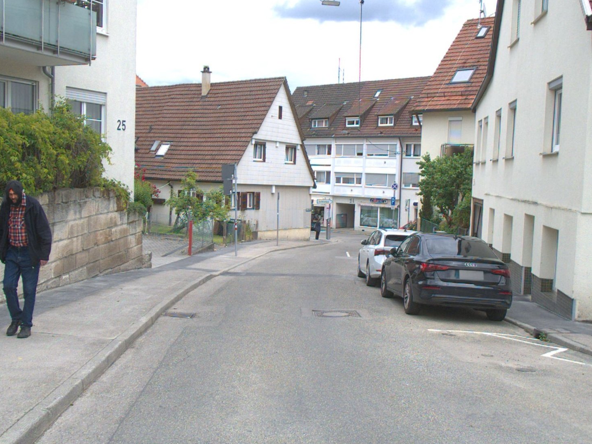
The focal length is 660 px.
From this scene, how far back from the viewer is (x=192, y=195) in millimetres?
41036

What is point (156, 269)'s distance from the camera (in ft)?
60.1

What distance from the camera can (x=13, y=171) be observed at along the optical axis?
31.7 feet

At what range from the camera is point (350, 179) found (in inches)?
2669

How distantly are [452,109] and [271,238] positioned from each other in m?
14.4

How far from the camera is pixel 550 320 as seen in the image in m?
11.4

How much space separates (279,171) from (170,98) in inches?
411

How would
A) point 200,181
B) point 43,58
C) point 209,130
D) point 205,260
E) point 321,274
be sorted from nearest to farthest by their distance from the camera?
1. point 43,58
2. point 321,274
3. point 205,260
4. point 200,181
5. point 209,130

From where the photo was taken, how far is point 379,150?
64.7 metres

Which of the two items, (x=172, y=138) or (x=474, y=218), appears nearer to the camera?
(x=474, y=218)

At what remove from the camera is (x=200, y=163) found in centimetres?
4113

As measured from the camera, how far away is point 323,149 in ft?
231

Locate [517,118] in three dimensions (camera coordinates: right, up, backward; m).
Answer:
(5.89, 2.64, -17.64)

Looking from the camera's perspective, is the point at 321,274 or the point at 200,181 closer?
the point at 321,274

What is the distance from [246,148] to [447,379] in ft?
112

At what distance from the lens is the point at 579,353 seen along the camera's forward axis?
8.69 m

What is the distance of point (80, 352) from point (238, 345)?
2067 millimetres

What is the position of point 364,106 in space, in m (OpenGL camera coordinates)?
(7.12, 11.47, -68.27)

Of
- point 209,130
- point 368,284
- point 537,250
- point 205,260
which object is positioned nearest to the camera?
point 537,250

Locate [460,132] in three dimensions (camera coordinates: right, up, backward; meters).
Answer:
(8.90, 4.63, -35.72)

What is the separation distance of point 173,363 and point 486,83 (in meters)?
17.4

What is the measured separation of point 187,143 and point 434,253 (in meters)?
33.6

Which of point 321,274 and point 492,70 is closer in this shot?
point 321,274
